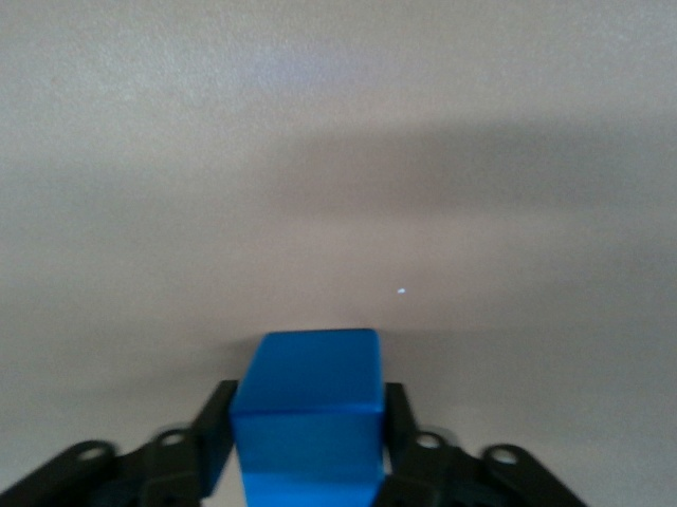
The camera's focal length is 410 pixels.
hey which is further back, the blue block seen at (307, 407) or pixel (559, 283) The farther one is pixel (559, 283).
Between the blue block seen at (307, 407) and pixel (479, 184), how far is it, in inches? Roughly 3.9 inches in a straight line.
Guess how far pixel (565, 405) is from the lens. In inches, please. I'd estimate 7.1 inches.
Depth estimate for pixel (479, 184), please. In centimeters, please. 15.1 centimeters from the camera.
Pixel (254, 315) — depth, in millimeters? The camera is 172 millimeters from pixel (254, 315).
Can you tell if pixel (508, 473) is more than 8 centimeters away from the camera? yes
